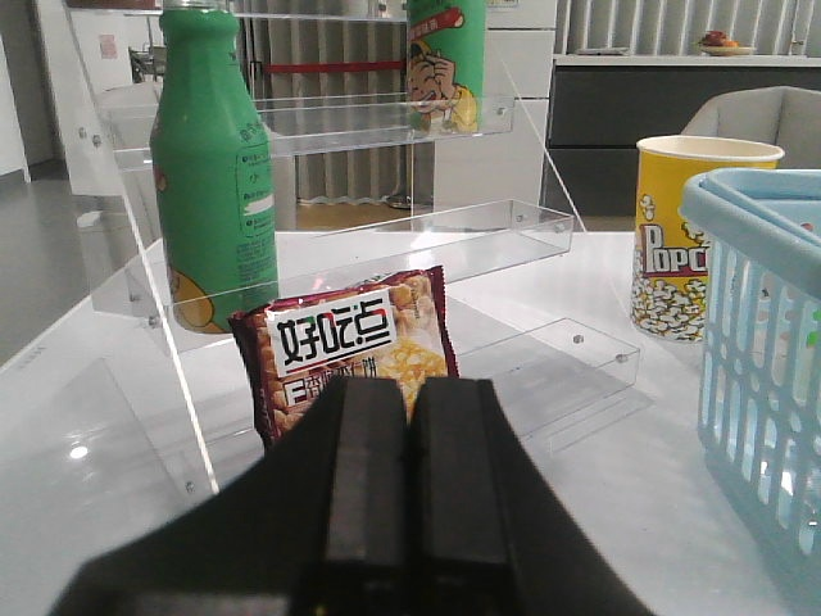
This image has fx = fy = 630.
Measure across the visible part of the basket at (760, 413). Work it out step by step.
Real span ≈ 21.8 cm
Edges: (750, 170), (750, 526)
Apparent span = 526 - 170 = 356 px
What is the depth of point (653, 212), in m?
0.570
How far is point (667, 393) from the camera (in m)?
0.513
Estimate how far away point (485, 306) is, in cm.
68.1
